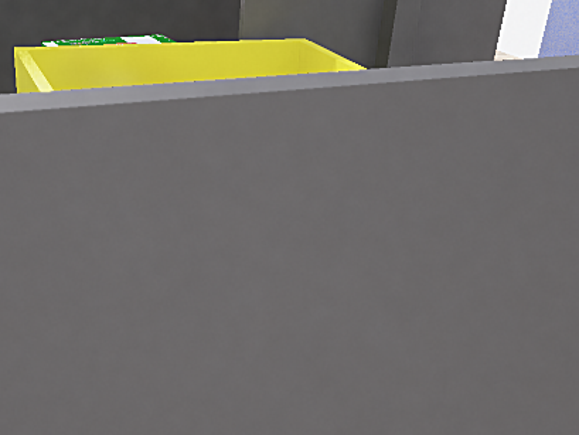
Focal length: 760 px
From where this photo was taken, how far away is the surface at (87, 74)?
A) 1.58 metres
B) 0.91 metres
B
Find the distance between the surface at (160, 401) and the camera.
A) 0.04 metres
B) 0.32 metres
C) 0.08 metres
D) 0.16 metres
B
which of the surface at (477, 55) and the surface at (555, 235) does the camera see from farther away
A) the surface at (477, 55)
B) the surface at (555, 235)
A
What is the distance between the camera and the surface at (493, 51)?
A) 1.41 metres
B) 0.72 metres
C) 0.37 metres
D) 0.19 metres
A
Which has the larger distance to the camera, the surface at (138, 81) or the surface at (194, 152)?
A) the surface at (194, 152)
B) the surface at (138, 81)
B
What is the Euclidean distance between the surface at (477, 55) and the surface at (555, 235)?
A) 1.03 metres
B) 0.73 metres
A
